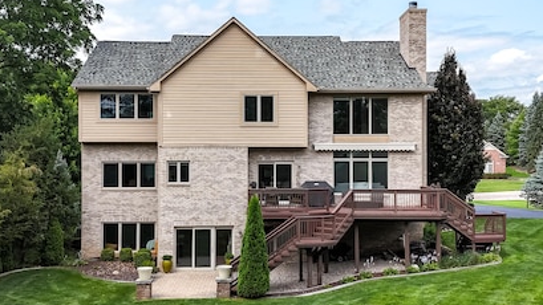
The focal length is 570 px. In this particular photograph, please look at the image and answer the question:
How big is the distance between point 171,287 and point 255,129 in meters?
7.73

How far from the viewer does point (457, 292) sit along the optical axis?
18475 millimetres

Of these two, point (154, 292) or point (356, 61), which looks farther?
point (356, 61)

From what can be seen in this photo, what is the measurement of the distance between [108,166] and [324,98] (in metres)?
10.8

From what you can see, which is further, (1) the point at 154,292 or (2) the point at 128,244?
(2) the point at 128,244

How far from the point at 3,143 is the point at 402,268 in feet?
61.1

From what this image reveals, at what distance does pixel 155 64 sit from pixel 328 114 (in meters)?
8.85

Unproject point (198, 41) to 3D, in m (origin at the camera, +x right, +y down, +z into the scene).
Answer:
(-3.85, -5.84, 30.31)

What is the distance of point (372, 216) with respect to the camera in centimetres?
2240

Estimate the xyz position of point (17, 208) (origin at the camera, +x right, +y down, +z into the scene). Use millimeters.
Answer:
(-10883, 2423, 24541)

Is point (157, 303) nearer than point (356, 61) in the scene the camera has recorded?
Yes

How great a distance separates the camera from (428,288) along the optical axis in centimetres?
1925

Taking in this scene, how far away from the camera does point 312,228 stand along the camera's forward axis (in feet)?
73.5

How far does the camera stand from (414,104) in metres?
26.6

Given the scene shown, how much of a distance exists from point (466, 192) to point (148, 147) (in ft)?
54.8

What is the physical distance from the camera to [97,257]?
89.3 feet

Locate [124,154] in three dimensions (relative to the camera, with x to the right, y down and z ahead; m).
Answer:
(-7.03, 0.10, 27.34)

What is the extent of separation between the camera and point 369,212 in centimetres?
2269

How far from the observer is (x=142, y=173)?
2750cm

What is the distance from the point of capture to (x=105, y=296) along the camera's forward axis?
2120 cm

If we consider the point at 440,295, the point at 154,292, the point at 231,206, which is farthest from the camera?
the point at 231,206

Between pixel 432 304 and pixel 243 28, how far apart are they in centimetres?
1397

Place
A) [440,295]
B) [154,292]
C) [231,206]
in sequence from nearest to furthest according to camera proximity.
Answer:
[440,295]
[154,292]
[231,206]
